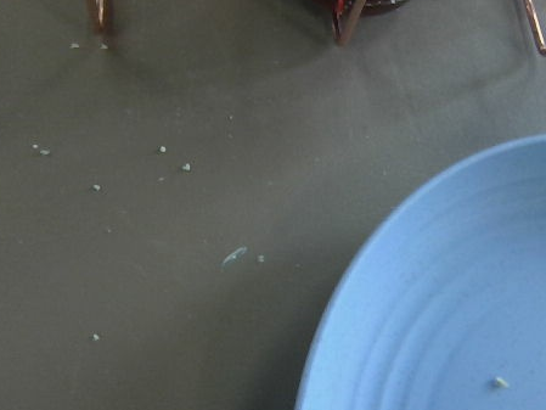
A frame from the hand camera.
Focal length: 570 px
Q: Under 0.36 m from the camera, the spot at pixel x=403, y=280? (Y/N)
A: Y
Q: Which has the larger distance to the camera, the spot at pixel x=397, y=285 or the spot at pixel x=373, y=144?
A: The spot at pixel x=373, y=144
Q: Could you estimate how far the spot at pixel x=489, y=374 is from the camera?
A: 0.182 m
